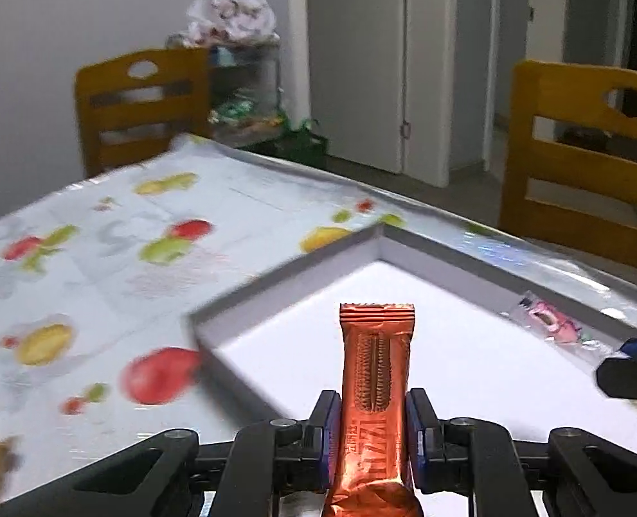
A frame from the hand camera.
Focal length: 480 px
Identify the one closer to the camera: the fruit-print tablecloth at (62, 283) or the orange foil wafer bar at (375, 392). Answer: The orange foil wafer bar is closer.
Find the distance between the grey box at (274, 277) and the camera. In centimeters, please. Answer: The camera is 35.9 centimeters from the grey box at (274, 277).
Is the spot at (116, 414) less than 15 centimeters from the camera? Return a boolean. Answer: False
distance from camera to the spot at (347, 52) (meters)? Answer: Maybe 2.611 meters.
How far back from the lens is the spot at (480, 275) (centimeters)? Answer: Around 35.0 centimeters.
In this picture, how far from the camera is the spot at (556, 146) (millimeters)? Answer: 745 millimeters, roughly.
